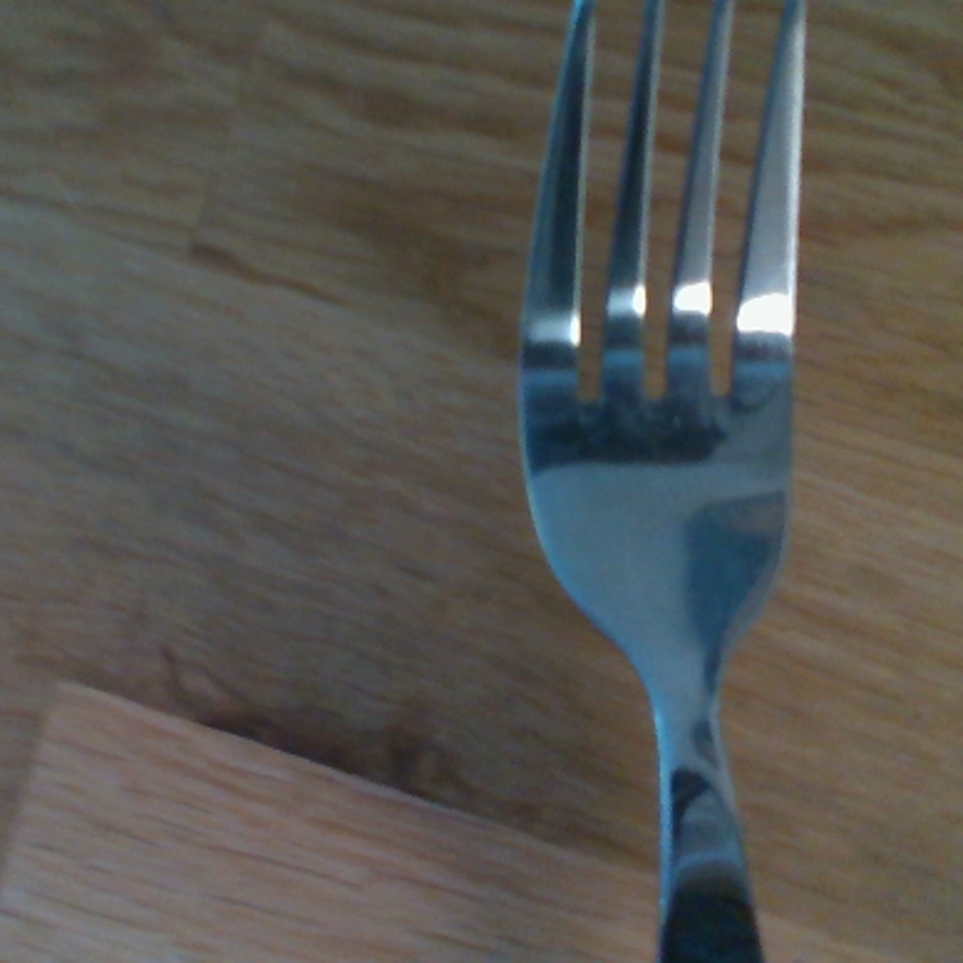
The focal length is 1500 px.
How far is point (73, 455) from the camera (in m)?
0.171
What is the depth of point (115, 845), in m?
0.167
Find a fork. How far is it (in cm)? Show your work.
Position in the image: (661, 492)
Opposite edges: (523, 463), (789, 472)
Span in pixels = sqrt((789 - 523)**2 + (472 - 463)**2) = 266 px
Physical span ~ 2.8 cm
Depth = focal length * physical span / span in pixels = 1500 * 2.8 / 266 = 15.8 cm
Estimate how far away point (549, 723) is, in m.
0.164
